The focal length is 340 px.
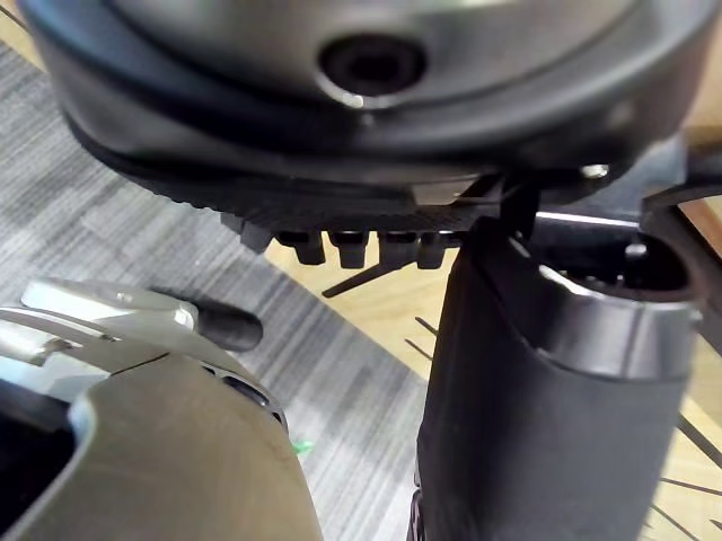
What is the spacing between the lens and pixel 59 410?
9.4 centimetres

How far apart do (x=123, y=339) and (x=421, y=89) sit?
159mm

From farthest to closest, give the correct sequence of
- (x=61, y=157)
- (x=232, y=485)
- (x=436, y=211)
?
(x=61, y=157) → (x=232, y=485) → (x=436, y=211)

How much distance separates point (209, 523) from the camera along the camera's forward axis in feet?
0.291

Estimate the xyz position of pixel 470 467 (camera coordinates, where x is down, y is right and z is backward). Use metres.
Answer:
(0.033, 0.018, -0.062)

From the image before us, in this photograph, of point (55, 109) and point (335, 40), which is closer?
point (335, 40)

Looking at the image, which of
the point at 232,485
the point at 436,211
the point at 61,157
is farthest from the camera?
the point at 61,157

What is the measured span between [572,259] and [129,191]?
0.676 m

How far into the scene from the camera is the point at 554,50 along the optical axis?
0.042m

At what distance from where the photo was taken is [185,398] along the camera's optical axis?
125 millimetres

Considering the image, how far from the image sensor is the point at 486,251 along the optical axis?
6.2 centimetres

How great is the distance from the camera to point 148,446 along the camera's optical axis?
0.309 ft

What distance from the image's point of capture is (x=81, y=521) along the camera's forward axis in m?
0.066

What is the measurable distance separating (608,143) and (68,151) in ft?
2.425

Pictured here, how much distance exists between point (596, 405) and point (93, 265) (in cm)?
67.9

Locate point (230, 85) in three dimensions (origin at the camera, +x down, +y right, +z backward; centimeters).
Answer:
(-2.8, -1.9, -4.5)

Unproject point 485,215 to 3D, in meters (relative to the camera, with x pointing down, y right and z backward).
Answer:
(-0.016, 0.024, -0.073)

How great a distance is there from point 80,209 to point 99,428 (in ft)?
2.018

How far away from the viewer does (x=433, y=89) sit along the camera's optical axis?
4.5 centimetres

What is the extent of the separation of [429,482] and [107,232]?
0.652 metres

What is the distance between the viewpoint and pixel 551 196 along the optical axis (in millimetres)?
58

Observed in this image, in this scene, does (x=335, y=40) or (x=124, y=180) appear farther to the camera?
(x=124, y=180)
